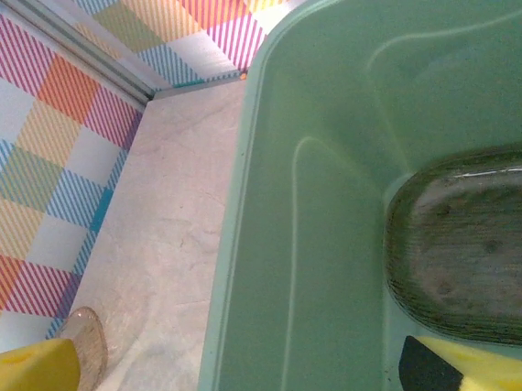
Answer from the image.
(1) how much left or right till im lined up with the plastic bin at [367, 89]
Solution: 8.9 cm to the right
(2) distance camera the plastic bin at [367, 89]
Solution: approx. 24.4 cm
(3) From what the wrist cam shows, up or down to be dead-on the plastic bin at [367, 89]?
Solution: up
